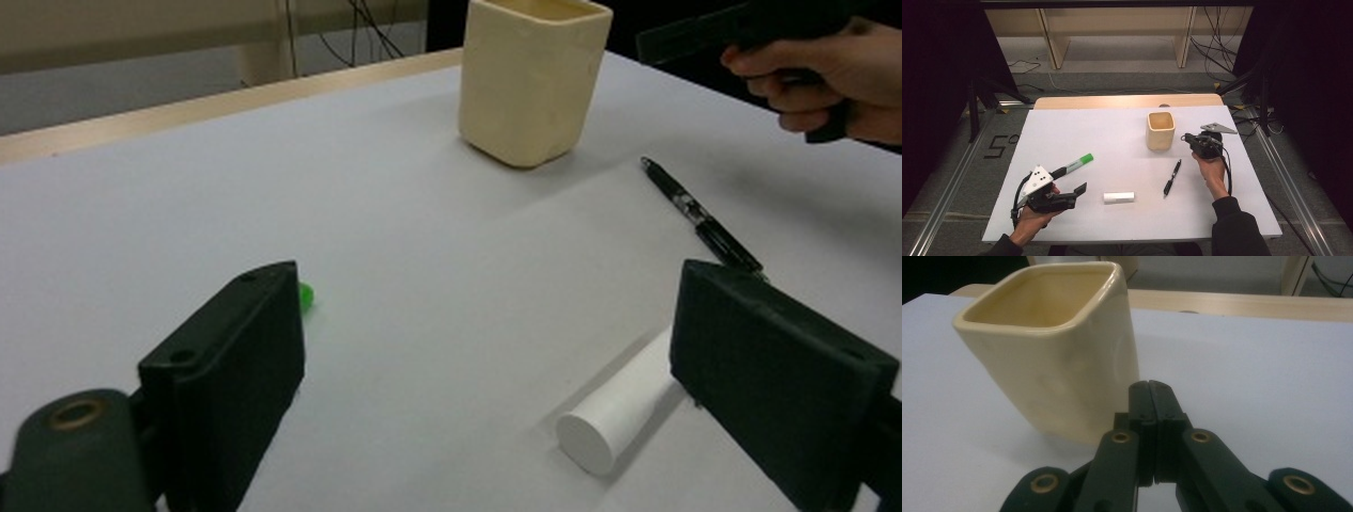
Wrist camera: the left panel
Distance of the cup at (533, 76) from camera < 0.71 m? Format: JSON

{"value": true}

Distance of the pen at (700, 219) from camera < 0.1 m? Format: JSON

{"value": false}

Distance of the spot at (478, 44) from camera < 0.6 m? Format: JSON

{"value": true}

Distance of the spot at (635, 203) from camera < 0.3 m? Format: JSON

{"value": false}

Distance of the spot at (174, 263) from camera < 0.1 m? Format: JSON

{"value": false}

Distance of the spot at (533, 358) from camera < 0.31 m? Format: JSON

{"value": true}

